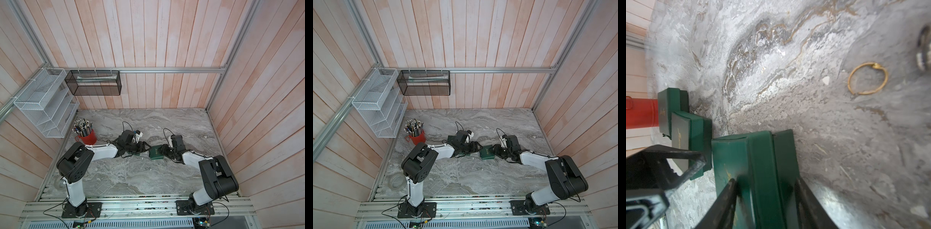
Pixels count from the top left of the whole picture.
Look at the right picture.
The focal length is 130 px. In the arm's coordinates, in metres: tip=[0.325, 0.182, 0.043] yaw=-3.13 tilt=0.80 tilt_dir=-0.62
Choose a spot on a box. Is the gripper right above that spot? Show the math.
Box: pixel (762, 158)
Where the gripper would land: (768, 185)
Error right in the image ≈ 0.000 m
Error up in the image ≈ 0.022 m
Image right, in the arm's axes = (cos(yaw), sin(yaw)) = (cos(-3.13), sin(-3.13)) = (-1.000, -0.012)
Image up, in the arm's axes = (-sin(yaw), cos(yaw)) = (0.012, -1.000)
Move = error right * image right + error up * image up = 0.000 * (-1.000, -0.012) + 0.022 * (0.012, -1.000) = (0.000, -0.022) m
New position = tip + move = (0.325, 0.182) + (0.000, -0.022) = (0.325, 0.160) m
Distance to move = sqrt(0.000^2 + (-0.022)^2) = 0.022 m
Lined up (within 0.02 m)? 0.022 >= 0.02, so no
